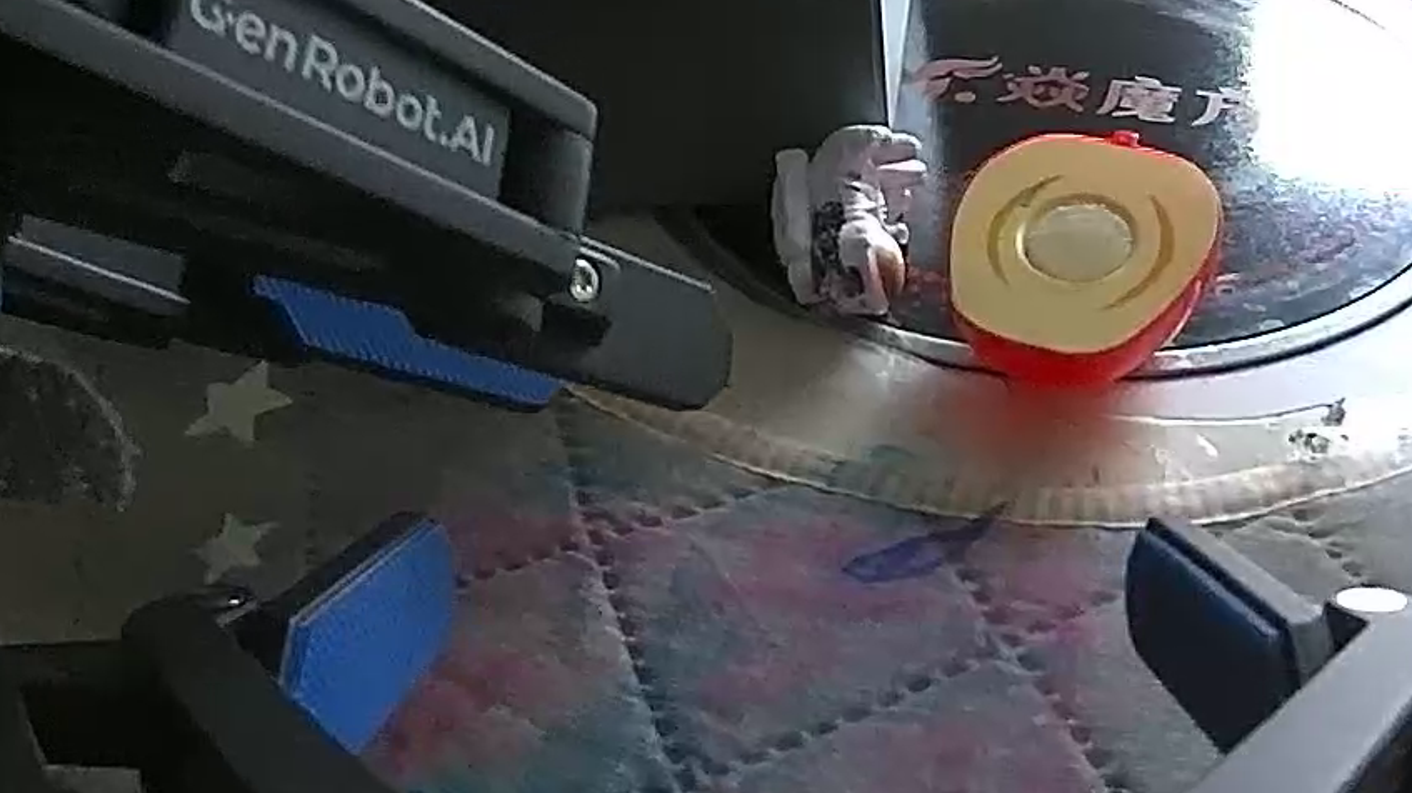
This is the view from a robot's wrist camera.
Question: Would you say the red half-apple toy is wider than 4 inches?
Answer: no

Question: Give an estimate of the distance between the round black inset plate at (1331, 135) and the box at (719, 52). I need it in inches. Round it.
Answer: 6

Question: Camera-to-box at (719, 52) range? I need it in inches. Round it.
Answer: 11

